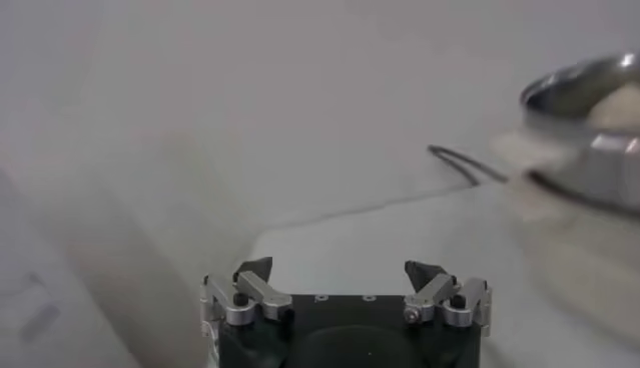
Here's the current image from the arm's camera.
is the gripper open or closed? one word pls Open
How far back from the lens is the spot at (x=592, y=96)? 0.41 m
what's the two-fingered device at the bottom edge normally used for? Grasping and holding objects
How far is point (x=260, y=100) from me, looking through this camera? 0.59 m
depth from camera for point (x=148, y=104) 0.59 m
Distance between point (x=518, y=57) and the spot at (x=592, y=96) please 0.17 m
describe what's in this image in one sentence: A blurry wrist-cam view shows a black and silver two-finger gripper over a pale surface, with a shiny metal bowl-like container partly in frame on the right and a thin dark wire-like loop beside it.
